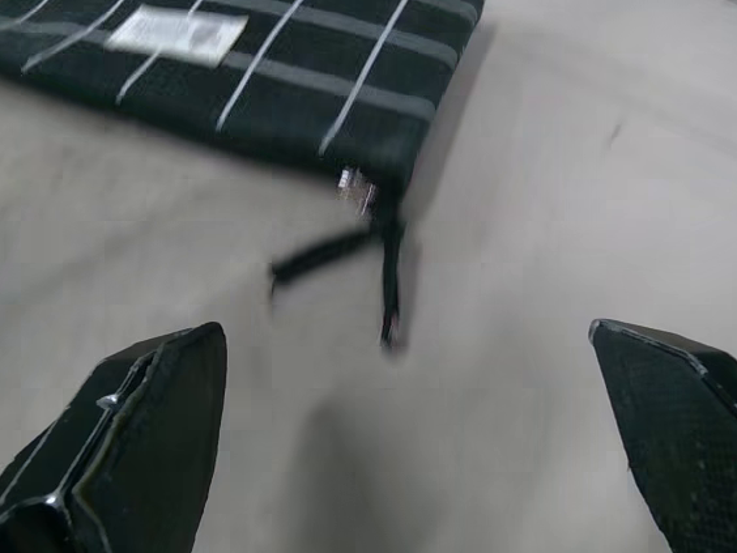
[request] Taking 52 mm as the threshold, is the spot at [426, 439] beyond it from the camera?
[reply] Yes.
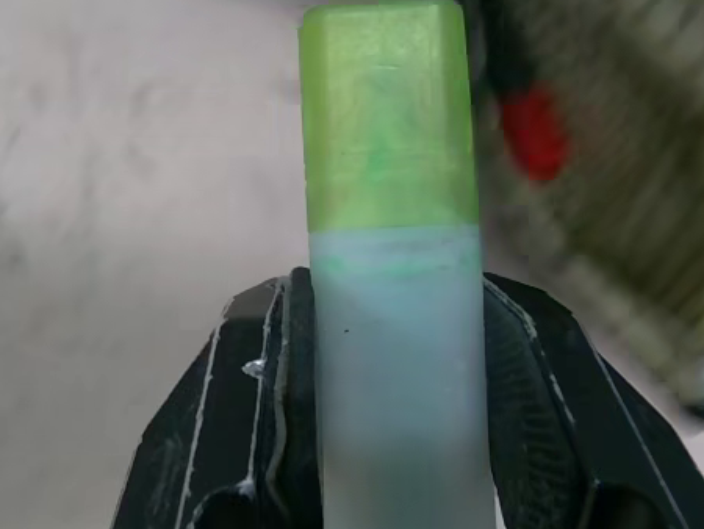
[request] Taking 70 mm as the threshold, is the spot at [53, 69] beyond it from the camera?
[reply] Yes.
